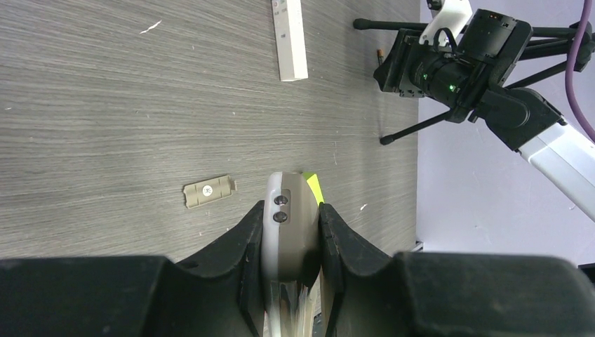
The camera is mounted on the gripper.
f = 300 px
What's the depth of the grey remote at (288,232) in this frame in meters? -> 0.104 m
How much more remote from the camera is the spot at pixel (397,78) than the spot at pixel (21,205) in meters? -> 0.280 m
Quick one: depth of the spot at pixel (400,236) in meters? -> 0.723 m
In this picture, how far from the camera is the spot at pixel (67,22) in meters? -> 0.225 m
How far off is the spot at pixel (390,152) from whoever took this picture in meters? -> 0.660 m
